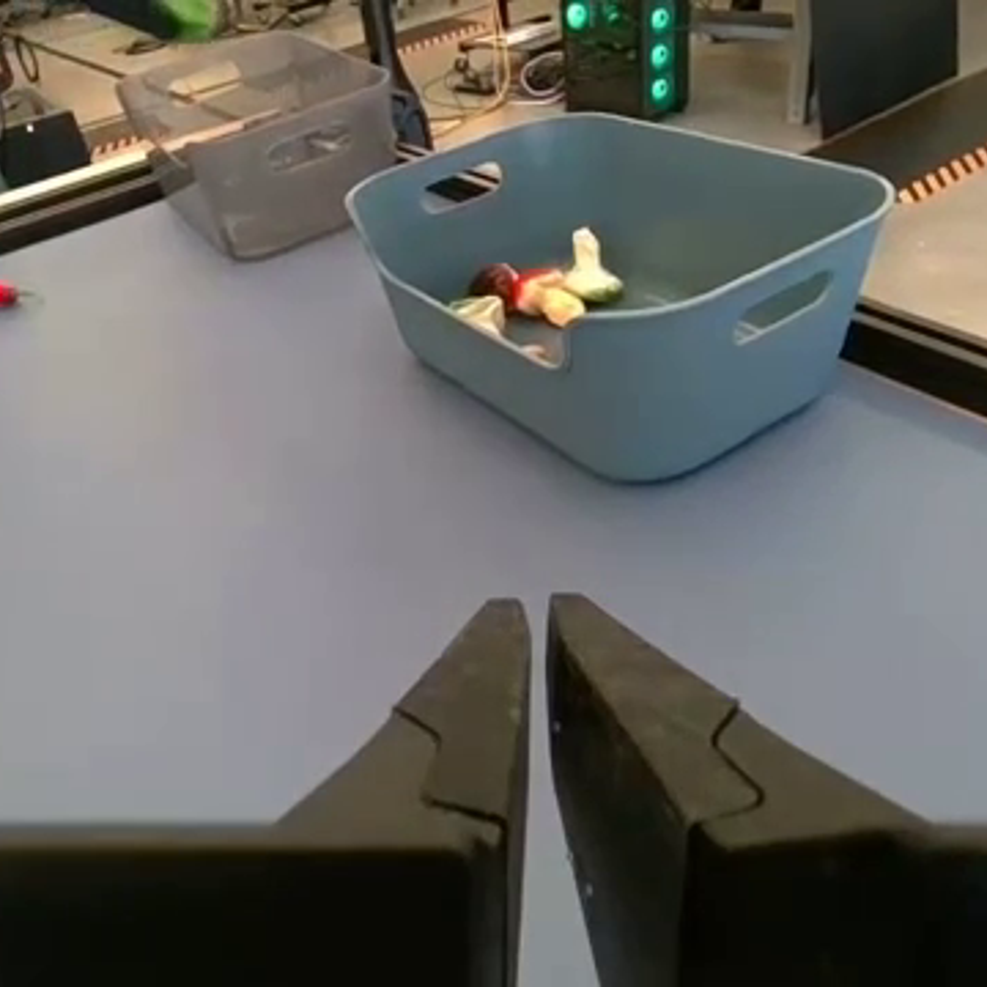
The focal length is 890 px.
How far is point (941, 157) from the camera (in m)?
3.095
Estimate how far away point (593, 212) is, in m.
0.465
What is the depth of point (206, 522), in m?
0.362
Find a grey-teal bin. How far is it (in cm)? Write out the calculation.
Pixel: (736, 223)
Opposite edges: (365, 242), (841, 347)
Apparent span = √((841 - 365)² + (347 - 242)²) = 487 px
Physical span ≈ 21.3 cm
Depth = focal length × physical span / apparent span = 890 × 21.3 / 487 = 38.9 cm
